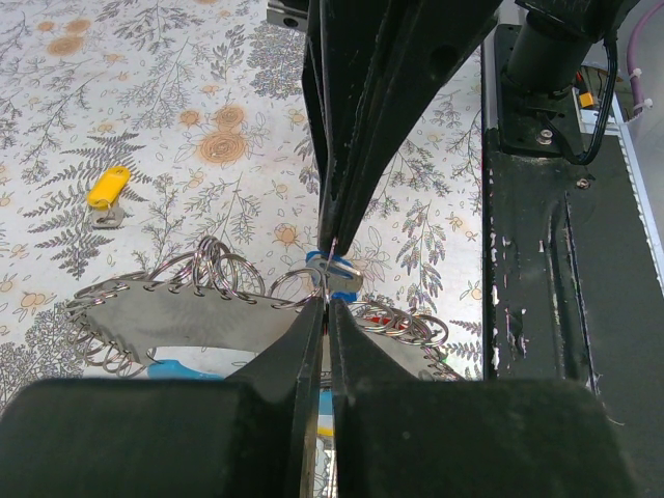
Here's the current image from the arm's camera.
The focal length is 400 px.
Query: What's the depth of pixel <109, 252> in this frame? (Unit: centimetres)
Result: Approximately 31.0 centimetres.
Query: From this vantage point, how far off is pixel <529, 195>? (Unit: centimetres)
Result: Approximately 33.2 centimetres.
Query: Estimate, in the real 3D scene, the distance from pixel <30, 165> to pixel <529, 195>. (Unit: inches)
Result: I get 17.2 inches.
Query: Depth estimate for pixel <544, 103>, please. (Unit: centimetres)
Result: Looks like 37.6 centimetres.
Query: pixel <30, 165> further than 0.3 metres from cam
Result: yes
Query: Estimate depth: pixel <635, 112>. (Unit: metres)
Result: Pixel <635, 112> sits about 0.385 metres away.
